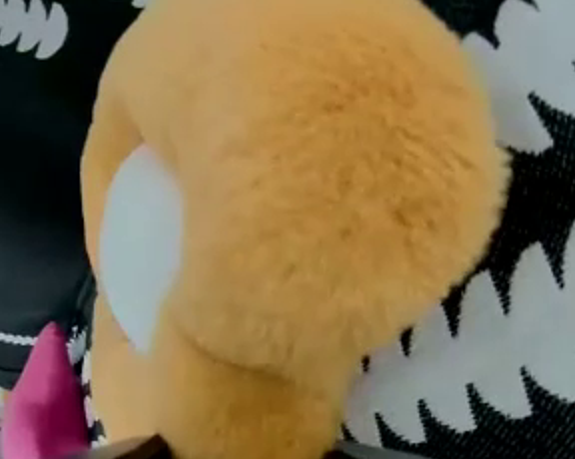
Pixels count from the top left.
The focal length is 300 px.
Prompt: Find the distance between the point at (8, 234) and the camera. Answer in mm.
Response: 283 millimeters

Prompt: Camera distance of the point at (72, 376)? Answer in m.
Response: 0.35 meters

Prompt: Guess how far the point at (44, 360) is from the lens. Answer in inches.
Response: 13 inches

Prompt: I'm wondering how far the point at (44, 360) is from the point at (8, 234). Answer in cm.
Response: 20 centimeters

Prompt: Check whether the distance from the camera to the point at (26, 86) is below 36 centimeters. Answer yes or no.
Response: Yes

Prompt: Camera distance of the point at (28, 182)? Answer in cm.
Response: 25 centimeters

